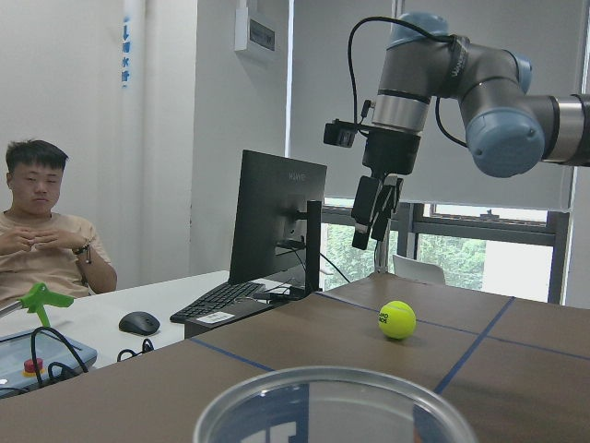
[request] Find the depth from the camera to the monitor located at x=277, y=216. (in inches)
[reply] Somewhere near 44.5 in.
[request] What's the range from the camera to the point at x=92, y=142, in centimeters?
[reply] Its depth is about 249.7 cm.
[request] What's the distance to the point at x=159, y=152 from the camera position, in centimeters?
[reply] That's 242.6 cm.
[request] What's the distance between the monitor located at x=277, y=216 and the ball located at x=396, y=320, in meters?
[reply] That's roughly 0.469 m.
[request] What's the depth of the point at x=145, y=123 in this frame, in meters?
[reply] Looks like 2.472 m.
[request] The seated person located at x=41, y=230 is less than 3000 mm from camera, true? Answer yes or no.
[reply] Yes.
